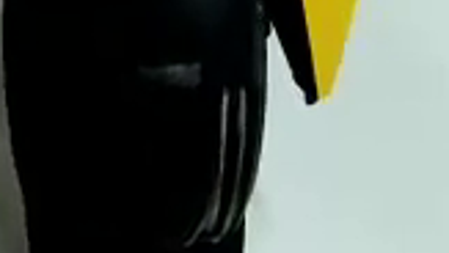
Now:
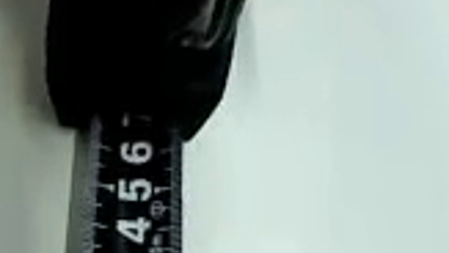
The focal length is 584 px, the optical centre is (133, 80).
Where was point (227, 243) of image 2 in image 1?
out of view
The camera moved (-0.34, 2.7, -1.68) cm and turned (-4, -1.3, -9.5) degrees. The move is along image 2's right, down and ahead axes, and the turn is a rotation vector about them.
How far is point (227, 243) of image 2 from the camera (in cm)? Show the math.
Same point in image 1: out of view, so can't triangulate
Estimated depth: about 14.4 cm
